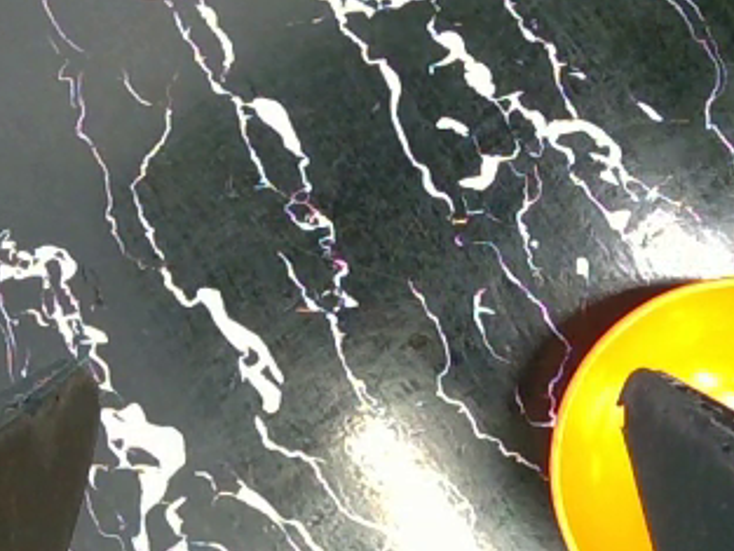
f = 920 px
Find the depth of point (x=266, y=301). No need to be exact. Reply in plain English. Point (x=266, y=301) lies at roughly 34 cm from the camera.
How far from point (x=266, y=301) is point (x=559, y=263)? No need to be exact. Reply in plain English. The Euclidean distance from point (x=559, y=263) to point (x=266, y=301) measures 11 cm.
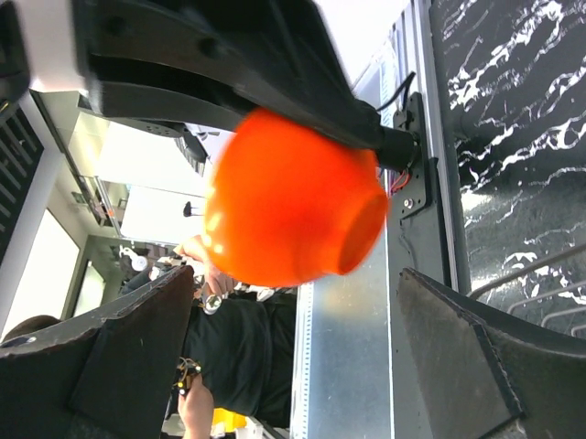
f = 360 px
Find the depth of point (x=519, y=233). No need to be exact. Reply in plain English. Point (x=519, y=233) lies at roughly 36 cm from the camera.
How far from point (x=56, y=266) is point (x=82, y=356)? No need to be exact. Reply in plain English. The Euclidean distance from point (x=82, y=356) to point (x=56, y=266) measures 527 cm.
